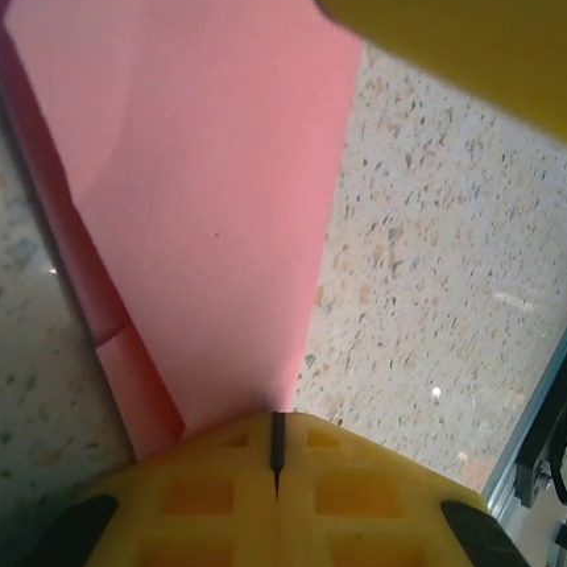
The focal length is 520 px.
Query: In the left-right direction, how far is the paper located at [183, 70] from the fingers? In cm, please. Format: JSON Positive means right.
Result: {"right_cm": -1.1}
Query: Tell me the distance between the camera and the paper. In cm, please. Format: JSON
Result: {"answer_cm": 6.0}
Query: Which vertical adjustment, up or down in the camera picture, aims the jaws straight at the paper? Format: JSON
Result: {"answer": "up"}
